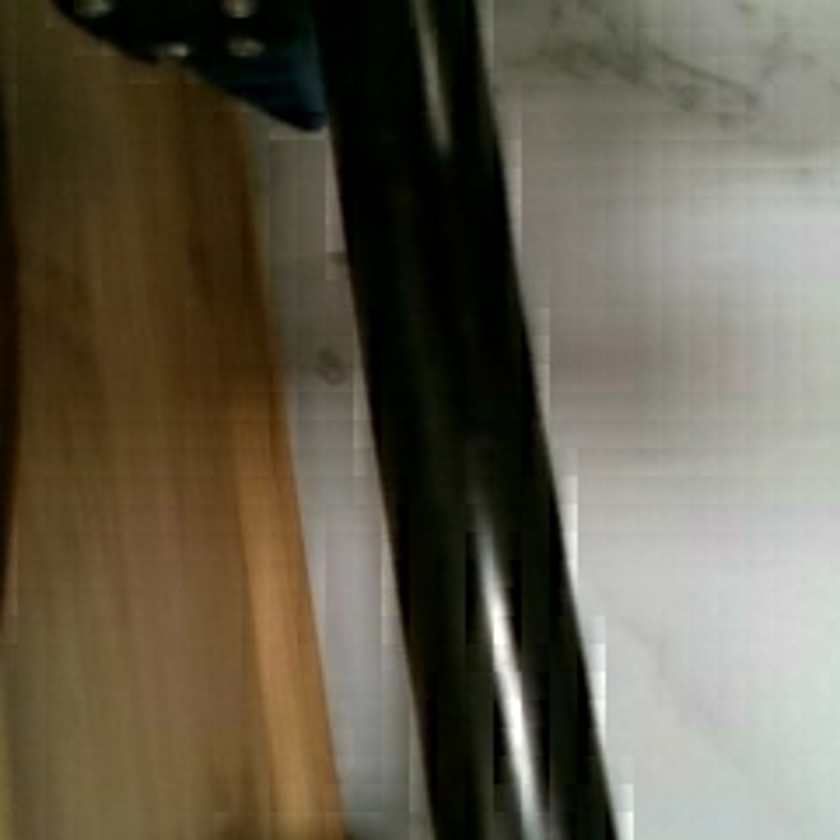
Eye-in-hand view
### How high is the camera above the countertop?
It's 0.217 m up.

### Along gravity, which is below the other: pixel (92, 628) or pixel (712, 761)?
Pixel (712, 761) is lower.

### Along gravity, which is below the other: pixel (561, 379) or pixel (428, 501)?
Pixel (561, 379) is lower.

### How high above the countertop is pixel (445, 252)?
It's 0.089 m up.

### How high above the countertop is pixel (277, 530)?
Its height is 0.018 m.

